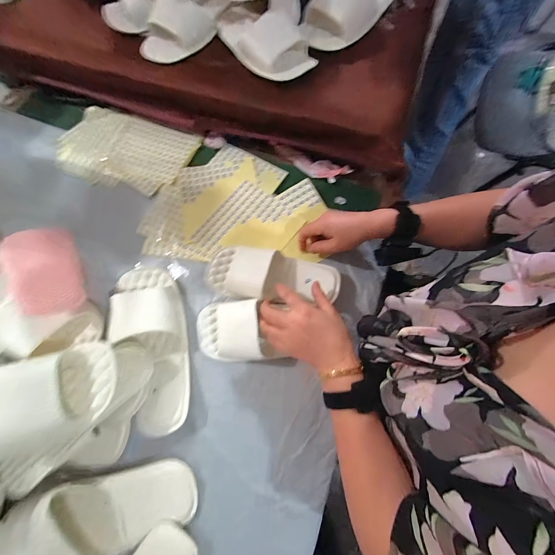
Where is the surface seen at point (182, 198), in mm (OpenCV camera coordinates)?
(-192, -160, 512)

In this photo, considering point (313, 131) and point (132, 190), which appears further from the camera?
point (132, 190)

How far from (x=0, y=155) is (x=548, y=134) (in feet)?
4.63

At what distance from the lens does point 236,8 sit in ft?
1.57

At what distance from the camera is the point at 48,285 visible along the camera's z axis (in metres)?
0.38

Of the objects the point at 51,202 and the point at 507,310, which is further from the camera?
the point at 51,202

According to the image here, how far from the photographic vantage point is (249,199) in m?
0.51

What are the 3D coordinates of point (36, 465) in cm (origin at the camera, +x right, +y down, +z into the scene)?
(-31.7, 24.8, 33.3)

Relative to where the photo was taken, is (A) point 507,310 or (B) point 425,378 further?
(B) point 425,378

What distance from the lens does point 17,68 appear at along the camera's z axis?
0.56 m

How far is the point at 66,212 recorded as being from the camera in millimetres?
523

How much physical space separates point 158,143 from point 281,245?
36.3 centimetres

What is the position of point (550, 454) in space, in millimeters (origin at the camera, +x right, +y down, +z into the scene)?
(175, 114, 162)

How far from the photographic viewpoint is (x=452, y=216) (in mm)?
384

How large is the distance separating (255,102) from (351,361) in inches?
18.51

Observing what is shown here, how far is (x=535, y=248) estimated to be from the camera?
0.782ft

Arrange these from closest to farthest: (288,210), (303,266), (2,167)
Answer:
(303,266) < (288,210) < (2,167)

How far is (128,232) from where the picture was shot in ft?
1.62

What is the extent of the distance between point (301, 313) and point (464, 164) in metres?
1.33

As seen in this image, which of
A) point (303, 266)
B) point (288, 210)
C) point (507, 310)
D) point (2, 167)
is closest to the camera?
point (507, 310)

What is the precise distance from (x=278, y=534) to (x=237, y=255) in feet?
1.39

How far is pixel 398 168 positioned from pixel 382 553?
511 millimetres

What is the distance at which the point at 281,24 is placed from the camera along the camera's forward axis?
45.1 cm
